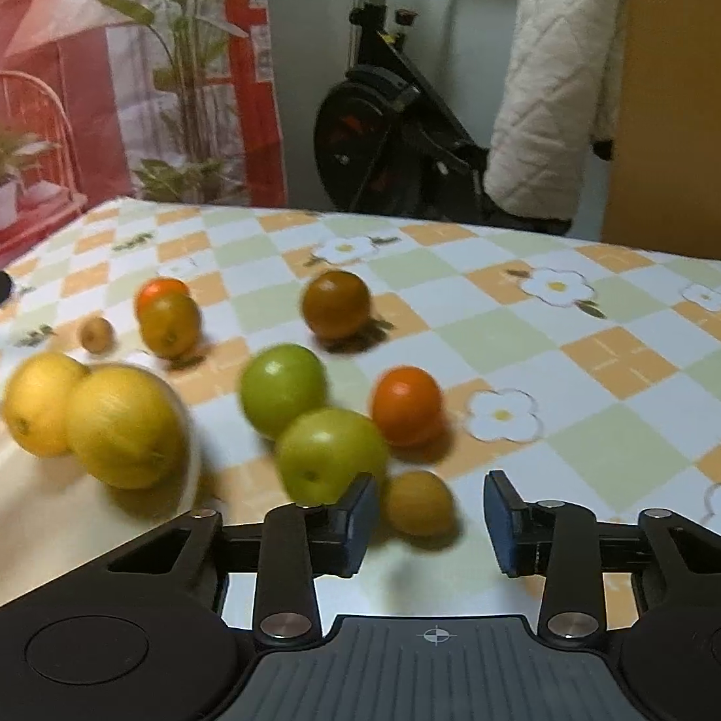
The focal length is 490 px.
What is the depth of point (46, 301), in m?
0.362
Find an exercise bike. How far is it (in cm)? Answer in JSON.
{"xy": [388, 121], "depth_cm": 109.8}
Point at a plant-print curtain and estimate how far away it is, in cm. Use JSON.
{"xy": [94, 55], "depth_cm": 64.6}
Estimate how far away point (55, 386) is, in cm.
19.7
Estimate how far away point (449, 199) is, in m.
1.161
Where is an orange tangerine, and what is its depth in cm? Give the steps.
Pixel: (408, 405)
Edge pixels: (385, 372), (431, 441)
Size in pixels = sqrt((431 - 385)^2 + (441 - 372)^2) = 83 px
Physical size: about 3.9 cm
Distance from the camera = focal length * physical size / size in pixels = 490 * 3.9 / 83 = 23.0 cm
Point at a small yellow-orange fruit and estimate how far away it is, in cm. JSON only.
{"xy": [418, 503], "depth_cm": 18.4}
